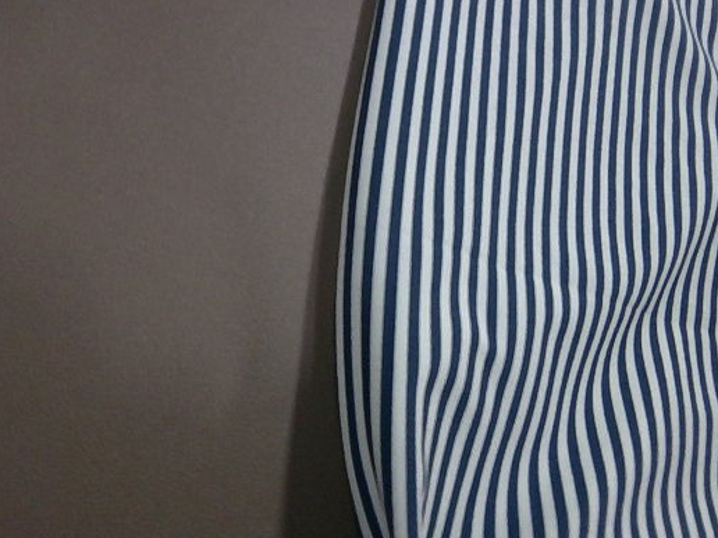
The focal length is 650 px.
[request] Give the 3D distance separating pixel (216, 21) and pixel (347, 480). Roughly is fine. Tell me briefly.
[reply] The direct distance between pixel (216, 21) and pixel (347, 480) works out to 5 inches.
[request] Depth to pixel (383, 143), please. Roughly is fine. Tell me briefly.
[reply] The camera sees pixel (383, 143) at a depth of 7 inches.
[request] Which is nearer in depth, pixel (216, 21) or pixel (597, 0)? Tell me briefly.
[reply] Weighing pixel (216, 21) against pixel (597, 0) for camera distance, the nearer is pixel (216, 21).
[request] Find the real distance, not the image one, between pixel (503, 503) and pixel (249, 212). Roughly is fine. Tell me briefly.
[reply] The estimated distance from pixel (249, 212) to pixel (503, 503) is 4 inches.
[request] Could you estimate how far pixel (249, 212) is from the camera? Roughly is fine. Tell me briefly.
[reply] Pixel (249, 212) has a depth from the camera of 7 inches.
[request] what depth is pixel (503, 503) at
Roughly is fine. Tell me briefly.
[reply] In camera coordinates, pixel (503, 503) has a depth of 7 inches.
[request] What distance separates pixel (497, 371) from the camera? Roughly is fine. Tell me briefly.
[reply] The distance between the lens and pixel (497, 371) is 7 inches.
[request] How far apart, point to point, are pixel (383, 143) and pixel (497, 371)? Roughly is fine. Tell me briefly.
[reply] Going straight from pixel (383, 143) to pixel (497, 371) covers 3 inches.
